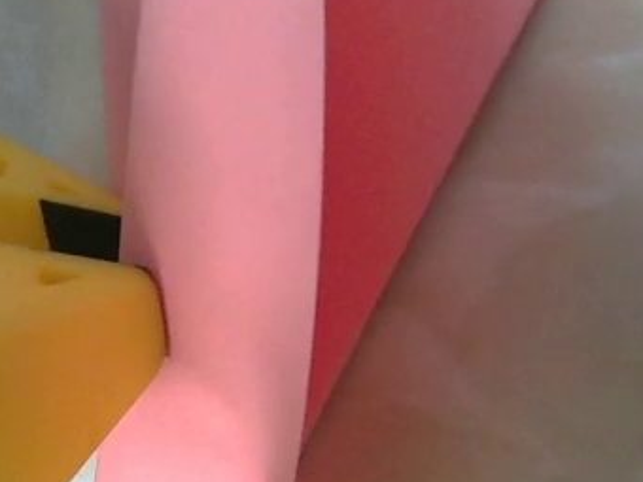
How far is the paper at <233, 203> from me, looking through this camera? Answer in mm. Approximately 90 millimeters.
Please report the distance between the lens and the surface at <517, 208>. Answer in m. Approximately 0.08 meters.
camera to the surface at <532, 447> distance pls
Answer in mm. Approximately 82 millimeters.
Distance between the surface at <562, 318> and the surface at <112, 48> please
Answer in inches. Approximately 3 inches.
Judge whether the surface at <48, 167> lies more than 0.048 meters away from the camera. Yep.
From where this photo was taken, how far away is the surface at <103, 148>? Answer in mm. Approximately 122 millimeters.
